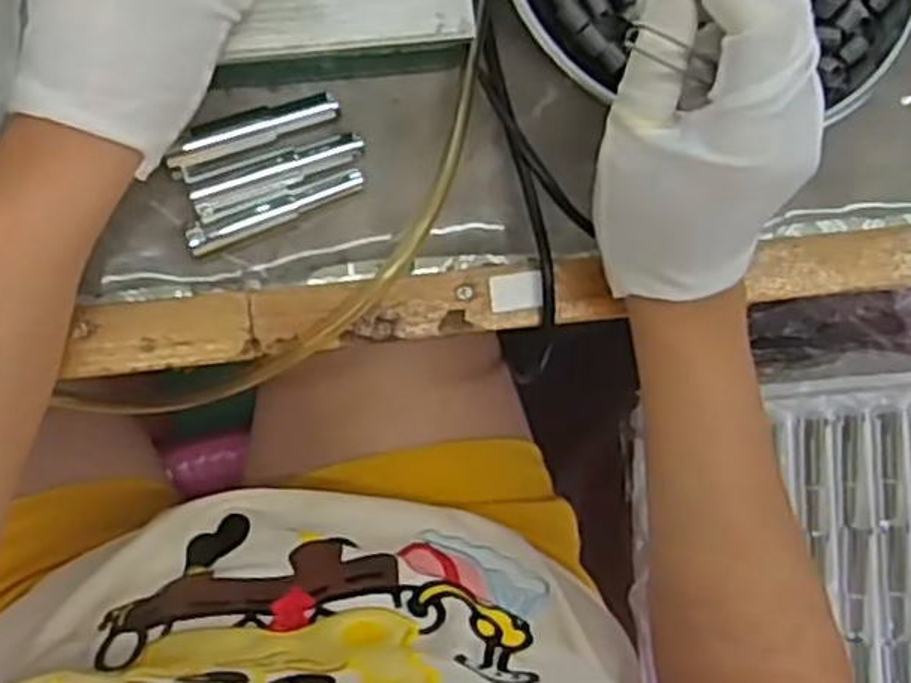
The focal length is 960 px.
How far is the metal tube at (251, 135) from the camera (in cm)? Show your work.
Endpoints: (166, 155), (337, 101)
Real span: about 7.8 cm
Span in the image = sqrt((337 - 166)^2 + (155 - 101)^2) = 179 px
Distance = focal length * real span / span in the image = 960 * 7.8 / 179 = 41.8 cm
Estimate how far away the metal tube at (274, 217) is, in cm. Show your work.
Endpoints: (186, 246), (363, 175)
Real span: about 8.3 cm
Span in the image = sqrt((363 - 186)^2 + (246 - 175)^2) = 191 px
Distance = focal length * real span / span in the image = 960 * 8.3 / 191 = 41.7 cm
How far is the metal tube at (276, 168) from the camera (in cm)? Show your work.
Endpoints: (189, 197), (360, 138)
Real span: about 7.9 cm
Span in the image = sqrt((360 - 189)^2 + (197 - 138)^2) = 181 px
Distance = focal length * real span / span in the image = 960 * 7.9 / 181 = 41.9 cm
